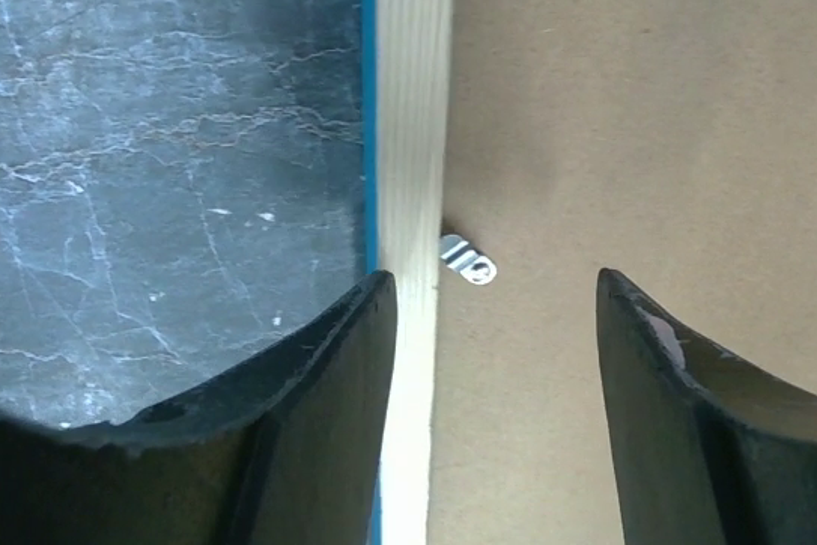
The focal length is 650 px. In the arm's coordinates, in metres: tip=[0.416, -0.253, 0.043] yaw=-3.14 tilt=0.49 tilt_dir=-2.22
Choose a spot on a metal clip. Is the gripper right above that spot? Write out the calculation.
Metal clip: pixel (468, 262)
Spot straight below the gripper: (466, 234)
Offset right in the image: about 0.000 m
Offset up in the image: about -0.007 m
Image right, in the arm's axes = (cos(yaw), sin(yaw)) = (cos(-3.14), sin(-3.14)) = (-1.000, -0.002)
Image up, in the arm's axes = (-sin(yaw), cos(yaw)) = (0.002, -1.000)
Move = offset right * image right + offset up * image up = 0.000 * (-1.000, -0.002) + (-0.007) * (0.002, -1.000) = (0.000, 0.007) m
Target = tip + move = (0.416, -0.253) + (0.000, 0.007) = (0.416, -0.246) m
Length of the move = sqrt(0.000^2 + 0.007^2) = 0.007 m
Lined up (within 0.02 m)? 0.007 < 0.02, so yes
